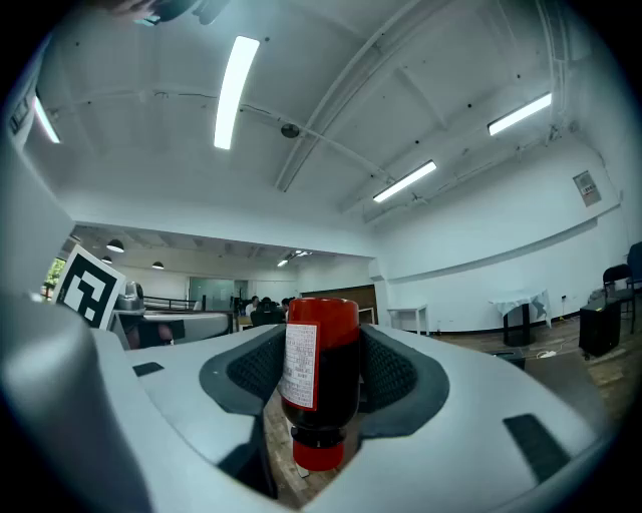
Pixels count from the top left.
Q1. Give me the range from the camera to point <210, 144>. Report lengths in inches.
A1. I'd say 80.9 in.

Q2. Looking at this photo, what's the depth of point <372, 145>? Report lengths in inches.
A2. Close to 94.1 in.

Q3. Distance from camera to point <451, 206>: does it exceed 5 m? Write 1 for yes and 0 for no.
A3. 0

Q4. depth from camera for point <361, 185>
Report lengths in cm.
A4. Roughly 348.4 cm.

